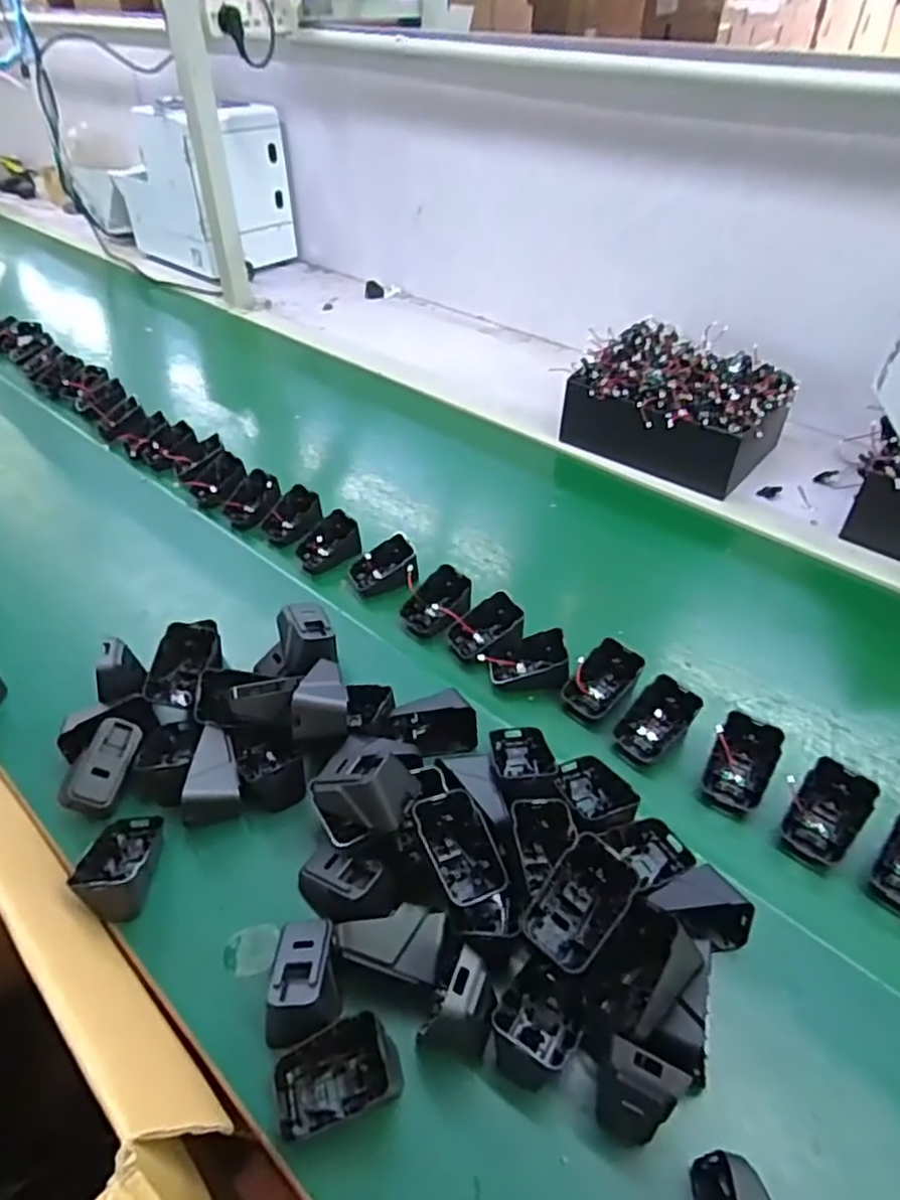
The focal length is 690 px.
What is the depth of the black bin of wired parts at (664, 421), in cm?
85.5
